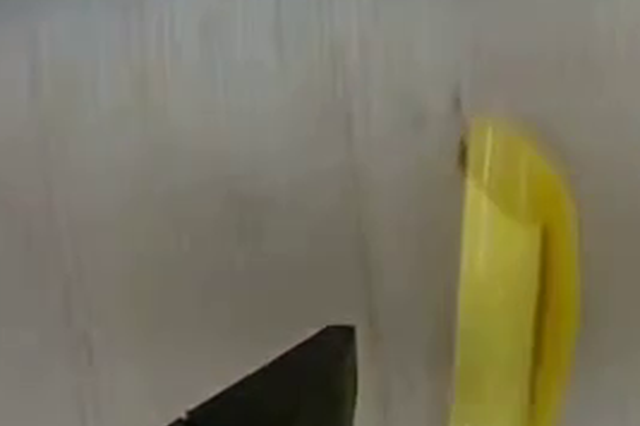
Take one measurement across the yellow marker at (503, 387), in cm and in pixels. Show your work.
True span ≈ 1.6 cm
Opposite edges: (453, 384), (563, 391)
Apparent span = √((563 - 453)² + (391 - 384)²) = 110 px
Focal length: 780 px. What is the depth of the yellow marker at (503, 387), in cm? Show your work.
Depth = focal length × true span / apparent span = 780 × 1.6 / 110 = 11.3 cm
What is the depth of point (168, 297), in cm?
10.9
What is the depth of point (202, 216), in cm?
10.7
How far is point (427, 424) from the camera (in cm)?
11.3
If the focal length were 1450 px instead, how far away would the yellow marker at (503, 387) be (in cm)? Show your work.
Depth = focal length × true span / apparent span = 1450 × 1.6 / 110 = 21.1 cm
